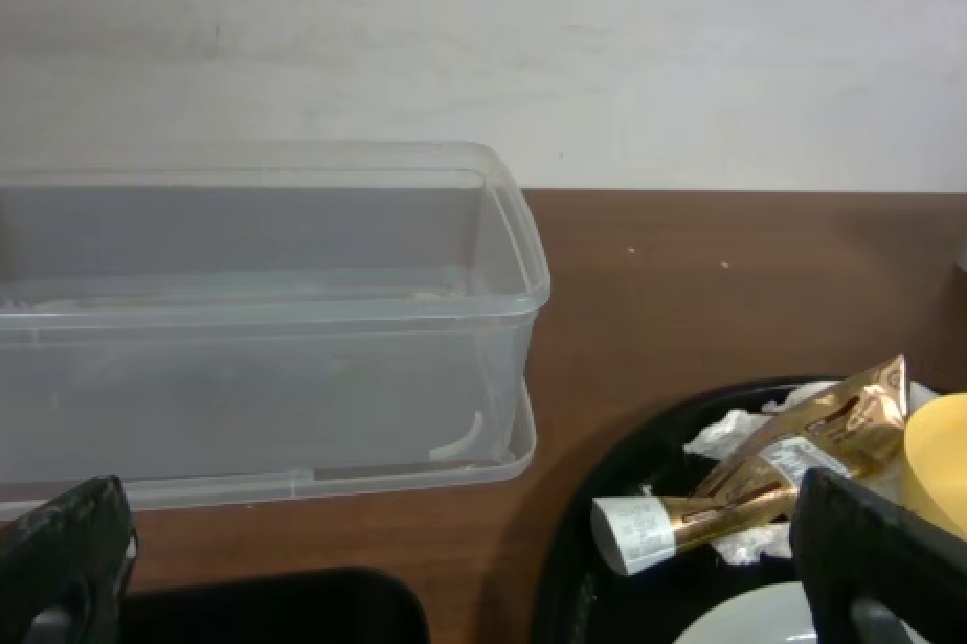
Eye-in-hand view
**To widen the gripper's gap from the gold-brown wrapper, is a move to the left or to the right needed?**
left

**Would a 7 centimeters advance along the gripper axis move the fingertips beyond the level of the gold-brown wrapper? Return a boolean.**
false

